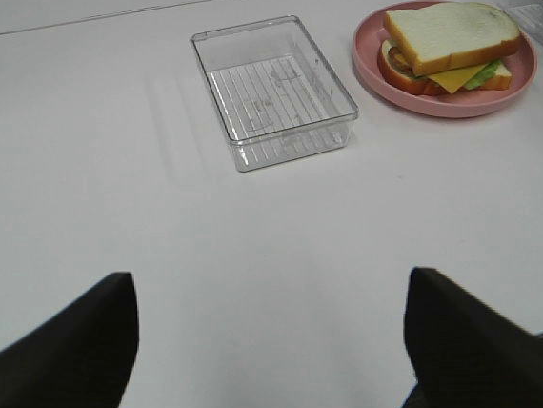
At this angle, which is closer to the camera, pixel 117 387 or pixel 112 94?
pixel 117 387

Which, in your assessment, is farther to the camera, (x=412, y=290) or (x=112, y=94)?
(x=112, y=94)

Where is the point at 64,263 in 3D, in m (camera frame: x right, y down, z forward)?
(-0.178, 0.051, 0.409)

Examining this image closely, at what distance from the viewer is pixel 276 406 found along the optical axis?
1.111 ft

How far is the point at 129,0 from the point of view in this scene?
26.47 inches

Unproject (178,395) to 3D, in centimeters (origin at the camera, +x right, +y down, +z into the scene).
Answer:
(-6.6, 13.5, 34.4)

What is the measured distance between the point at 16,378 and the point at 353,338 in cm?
32.1

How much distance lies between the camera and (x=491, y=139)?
0.499m

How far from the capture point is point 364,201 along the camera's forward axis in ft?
1.475

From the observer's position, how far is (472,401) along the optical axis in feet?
0.295

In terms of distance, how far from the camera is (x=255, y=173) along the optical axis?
18.56 inches

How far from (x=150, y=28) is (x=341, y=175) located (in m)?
0.354

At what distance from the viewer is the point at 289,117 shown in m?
0.522

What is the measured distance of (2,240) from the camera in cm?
42.4

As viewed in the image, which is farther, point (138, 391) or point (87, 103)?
point (87, 103)

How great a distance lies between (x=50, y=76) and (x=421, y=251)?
18.46 inches

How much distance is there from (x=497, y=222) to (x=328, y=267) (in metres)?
0.165

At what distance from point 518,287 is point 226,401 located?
0.251 metres

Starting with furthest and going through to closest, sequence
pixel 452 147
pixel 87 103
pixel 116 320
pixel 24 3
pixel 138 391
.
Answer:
1. pixel 24 3
2. pixel 87 103
3. pixel 452 147
4. pixel 138 391
5. pixel 116 320

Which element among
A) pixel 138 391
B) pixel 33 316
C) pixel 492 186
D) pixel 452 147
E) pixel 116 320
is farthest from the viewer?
pixel 452 147

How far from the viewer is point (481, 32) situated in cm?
52.0

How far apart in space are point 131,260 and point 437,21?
42.2 centimetres

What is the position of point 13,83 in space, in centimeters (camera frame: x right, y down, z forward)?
(-30.8, -14.4, 55.9)
